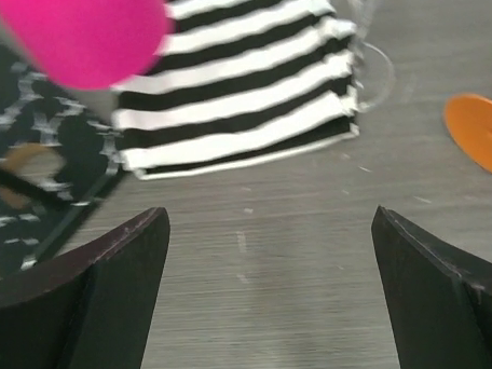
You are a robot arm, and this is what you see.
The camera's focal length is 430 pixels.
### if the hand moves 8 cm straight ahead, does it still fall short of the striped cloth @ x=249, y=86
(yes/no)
yes

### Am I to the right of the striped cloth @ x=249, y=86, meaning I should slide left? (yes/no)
yes

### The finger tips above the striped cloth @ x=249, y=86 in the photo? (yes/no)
no

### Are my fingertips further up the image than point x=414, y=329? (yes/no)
yes

